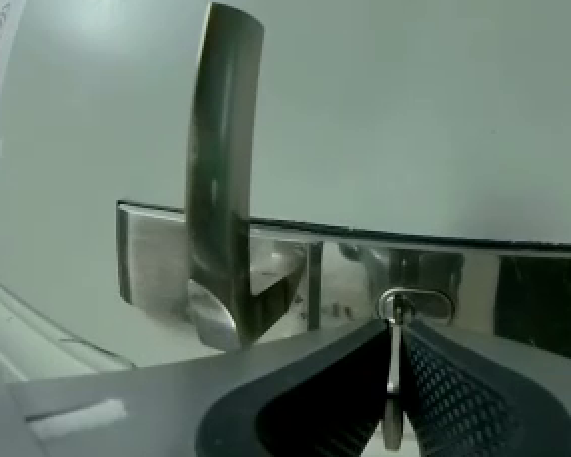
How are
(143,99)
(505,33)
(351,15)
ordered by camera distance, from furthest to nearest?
(143,99) > (351,15) > (505,33)

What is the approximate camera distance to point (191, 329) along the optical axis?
203 millimetres

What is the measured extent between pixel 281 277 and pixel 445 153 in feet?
0.328

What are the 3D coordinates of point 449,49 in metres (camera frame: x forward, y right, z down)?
(0.115, 0.075, -0.088)

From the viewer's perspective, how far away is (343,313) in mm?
149

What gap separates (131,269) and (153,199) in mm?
47

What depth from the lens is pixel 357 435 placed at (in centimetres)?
9.8

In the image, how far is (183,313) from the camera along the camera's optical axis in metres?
0.192

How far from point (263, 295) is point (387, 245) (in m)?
0.064

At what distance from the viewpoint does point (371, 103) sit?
0.136 m

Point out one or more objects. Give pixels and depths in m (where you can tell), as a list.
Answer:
- lever handle (225,159): 0.112 m
- steel lock plate (563,299): 0.105 m
- thin metal key (391,367)

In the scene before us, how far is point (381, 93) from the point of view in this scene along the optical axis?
133mm

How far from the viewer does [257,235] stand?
0.525 feet

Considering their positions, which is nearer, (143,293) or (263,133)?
(263,133)

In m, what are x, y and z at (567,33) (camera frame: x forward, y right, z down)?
(0.086, 0.135, -0.099)

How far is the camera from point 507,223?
117 mm

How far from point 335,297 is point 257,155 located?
8.4 cm

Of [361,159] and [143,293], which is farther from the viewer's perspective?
[143,293]
